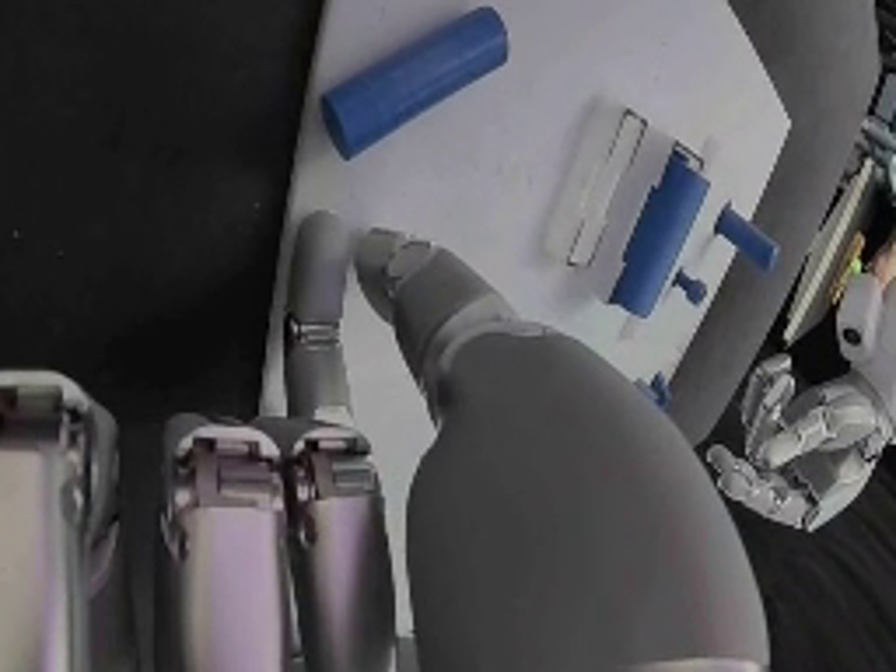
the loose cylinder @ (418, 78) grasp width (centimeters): 1.5
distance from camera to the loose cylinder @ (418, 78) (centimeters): 10.8
